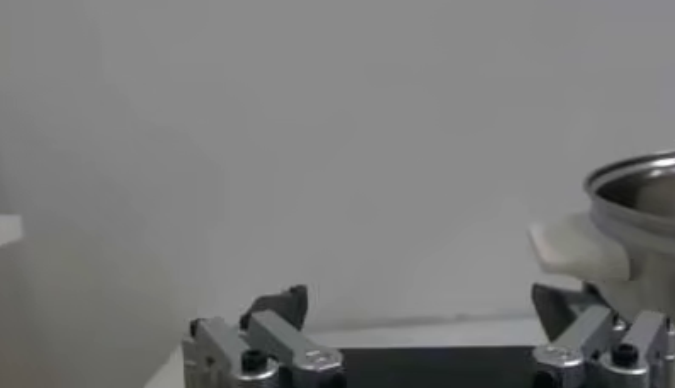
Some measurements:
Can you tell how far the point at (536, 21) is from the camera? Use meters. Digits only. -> 0.597
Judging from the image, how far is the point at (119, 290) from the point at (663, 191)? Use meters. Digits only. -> 0.631
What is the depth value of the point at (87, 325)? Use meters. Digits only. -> 0.756
